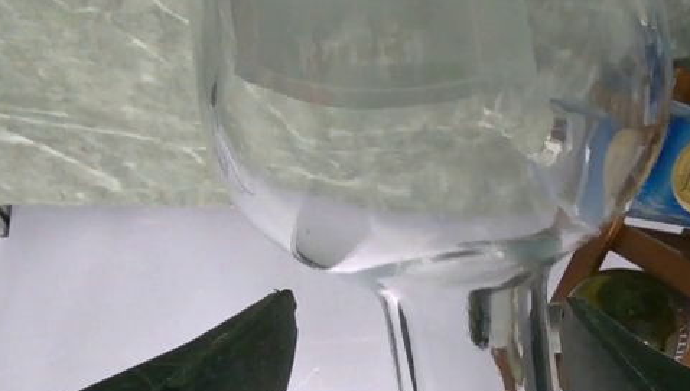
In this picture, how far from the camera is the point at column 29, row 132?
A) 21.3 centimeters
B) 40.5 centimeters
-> B
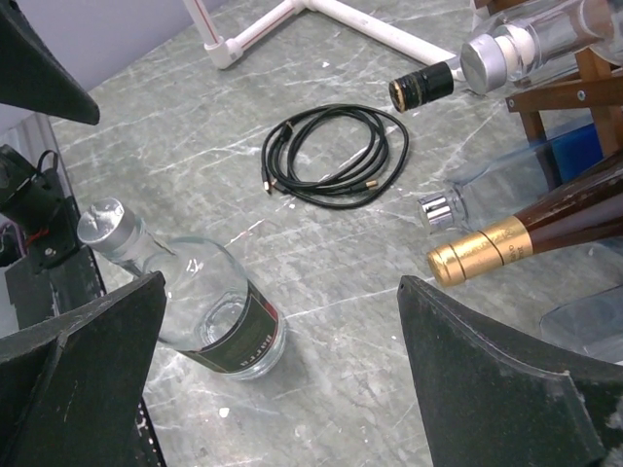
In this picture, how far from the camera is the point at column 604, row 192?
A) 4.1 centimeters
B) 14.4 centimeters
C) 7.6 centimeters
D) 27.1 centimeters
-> D
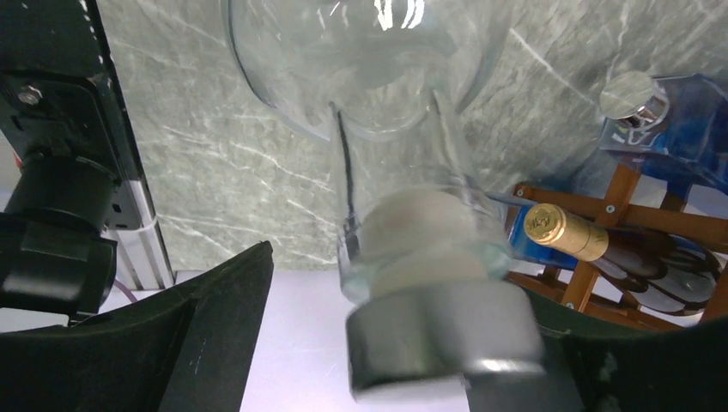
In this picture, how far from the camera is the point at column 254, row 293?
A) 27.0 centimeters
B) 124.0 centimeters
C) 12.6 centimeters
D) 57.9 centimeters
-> C
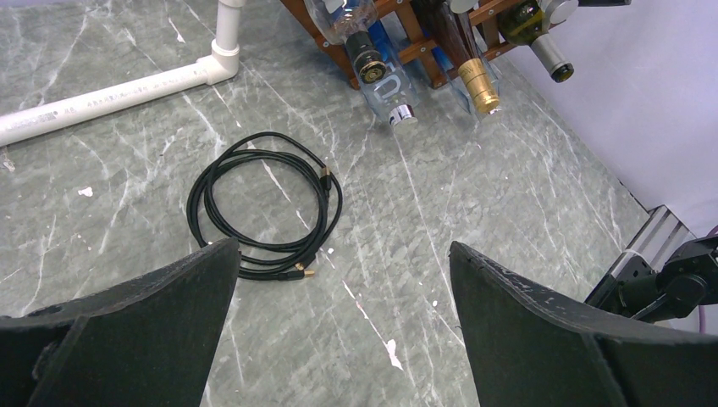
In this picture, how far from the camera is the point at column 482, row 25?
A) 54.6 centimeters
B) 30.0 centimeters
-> A
